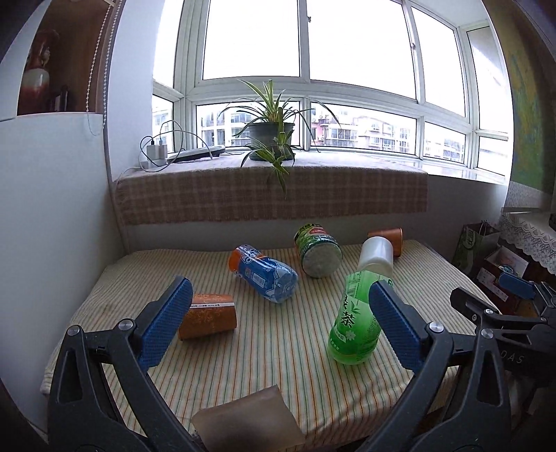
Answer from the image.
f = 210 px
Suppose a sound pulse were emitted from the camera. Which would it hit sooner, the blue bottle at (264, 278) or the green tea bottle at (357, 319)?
the green tea bottle

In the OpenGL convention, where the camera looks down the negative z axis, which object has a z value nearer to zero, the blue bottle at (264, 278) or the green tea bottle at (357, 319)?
the green tea bottle

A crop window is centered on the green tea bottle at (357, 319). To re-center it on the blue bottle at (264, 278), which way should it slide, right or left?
left

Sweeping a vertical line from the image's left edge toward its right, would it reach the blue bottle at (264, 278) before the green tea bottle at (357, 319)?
yes

